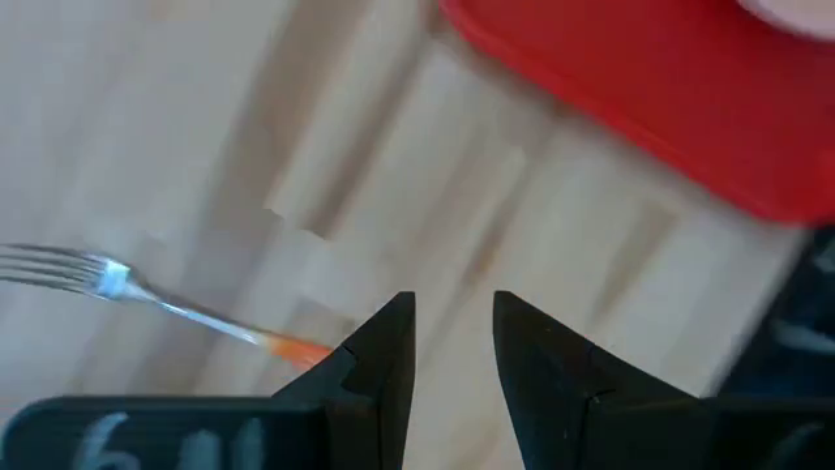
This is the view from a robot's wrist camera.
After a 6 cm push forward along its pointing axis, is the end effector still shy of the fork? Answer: yes
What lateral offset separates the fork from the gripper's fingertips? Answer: Roughly 21.4 cm to the left for the fork.
